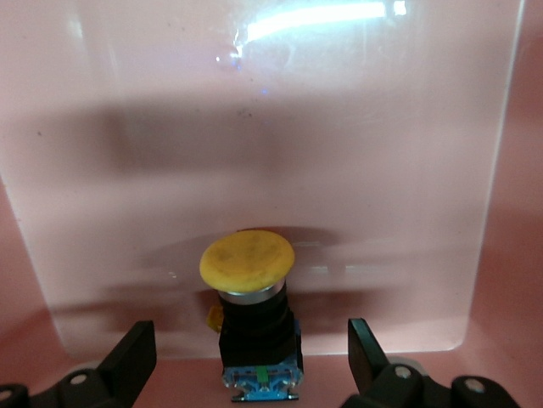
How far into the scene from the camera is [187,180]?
14.7 cm

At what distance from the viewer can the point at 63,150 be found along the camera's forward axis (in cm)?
14.4

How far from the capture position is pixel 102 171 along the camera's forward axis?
0.15m

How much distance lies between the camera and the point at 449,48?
12.4cm

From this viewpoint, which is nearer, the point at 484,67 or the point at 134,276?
the point at 484,67

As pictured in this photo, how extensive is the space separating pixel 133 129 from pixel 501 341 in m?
0.18

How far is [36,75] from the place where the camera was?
0.13 m

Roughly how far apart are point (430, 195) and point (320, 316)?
82 millimetres

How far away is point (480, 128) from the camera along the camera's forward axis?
0.441ft

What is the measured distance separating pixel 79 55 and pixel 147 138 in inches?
1.58

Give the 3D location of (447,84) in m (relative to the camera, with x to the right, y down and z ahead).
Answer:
(0.069, -0.048, 0.129)

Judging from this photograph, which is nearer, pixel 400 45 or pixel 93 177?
pixel 400 45

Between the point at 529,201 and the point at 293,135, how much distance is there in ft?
0.31

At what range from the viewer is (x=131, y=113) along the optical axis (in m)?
0.14

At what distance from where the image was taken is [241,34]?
0.12 meters

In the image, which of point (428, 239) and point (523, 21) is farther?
point (428, 239)

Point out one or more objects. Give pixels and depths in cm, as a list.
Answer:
- button (248,297): 13.4 cm

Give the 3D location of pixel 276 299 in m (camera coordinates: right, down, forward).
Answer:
(0.001, 0.040, 0.140)
